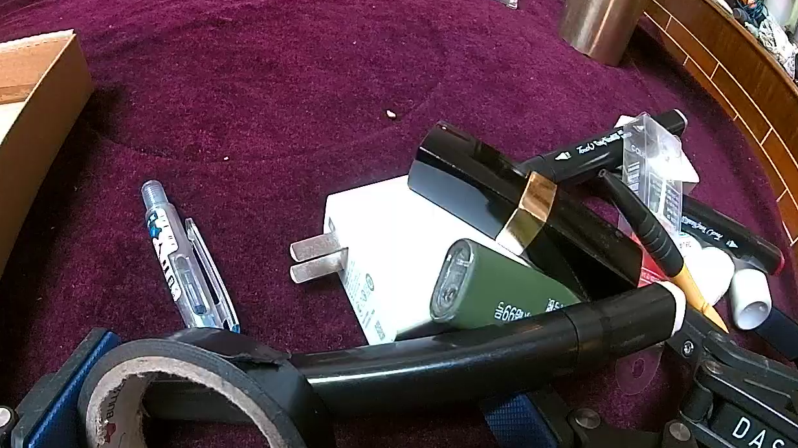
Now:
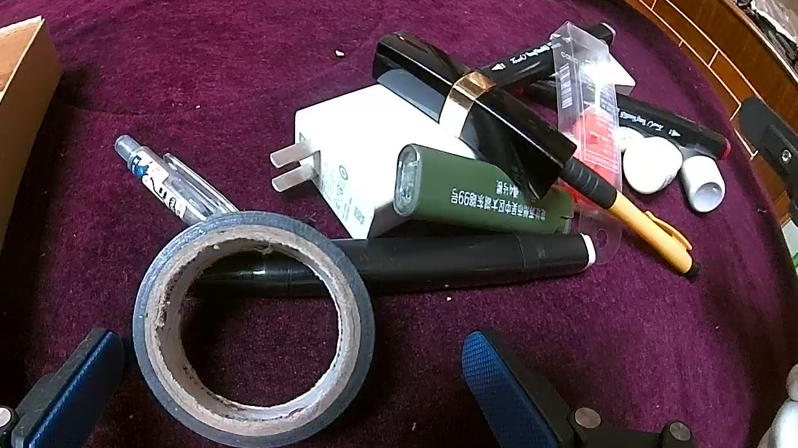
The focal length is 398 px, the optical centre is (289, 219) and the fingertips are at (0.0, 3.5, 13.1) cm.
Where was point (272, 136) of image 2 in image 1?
[302, 209]
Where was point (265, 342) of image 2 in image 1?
[252, 447]
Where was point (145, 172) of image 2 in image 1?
[156, 235]
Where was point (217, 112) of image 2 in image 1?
[245, 169]
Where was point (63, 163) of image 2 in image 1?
[75, 198]
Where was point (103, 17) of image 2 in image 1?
[146, 34]
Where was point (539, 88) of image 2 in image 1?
[603, 179]
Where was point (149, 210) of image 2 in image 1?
[154, 274]
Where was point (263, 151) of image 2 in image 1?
[289, 226]
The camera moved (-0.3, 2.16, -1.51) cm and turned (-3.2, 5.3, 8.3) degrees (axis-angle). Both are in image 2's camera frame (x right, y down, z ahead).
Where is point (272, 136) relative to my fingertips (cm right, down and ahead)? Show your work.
In image 1: (302, 209)
Lens distortion: small
Without the rotation = (302, 209) rotated by (3.2, -5.3, -8.3) degrees = (262, 188)
Shift in y = 188 - 136 = 52 px
Pixels from centre = 188 - 219 = -31 px
Depth = (focal length * move down - pixels from centre * move ahead) / shift = (398 * 2.16 - (-31) * (-1.51)) / 52 = (859.68 - 46.81) / 52 = 812.87 / 52 = 15.6 cm
Right of the camera = (x - centre x) * depth / focal length = (272 - 289) * 15.6 / 398 = -0.7 cm
Down from the camera = (y - centre y) * depth / focal length = (136 - 219) * 15.6 / 398 = -3.3 cm
Offset = (right, down, depth) - fingertips = (-0.7, -3.3, 15.6) - (0.0, 3.5, 13.1) = (-0.7, -6.8, 2.5) cm
Between the fingers? no
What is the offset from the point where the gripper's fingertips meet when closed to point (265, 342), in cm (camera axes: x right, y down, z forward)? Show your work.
In image 1: (252, 447)
Lens distortion: too large to triangulate
Depth by eye ~ 11.2 cm
Right of the camera = (x - centre x) * depth / focal length = (265 - 289) * 11.2 / 398 = -0.7 cm
Down from the camera = (y - centre y) * depth / focal length = (342 - 219) * 11.2 / 398 = 3.5 cm
Offset = (right, down, depth) - fingertips = (-0.7, 3.5, 11.2) - (0.0, 3.5, 13.1) = (-0.7, 0.0, -1.9) cm
Between the fingers? yes
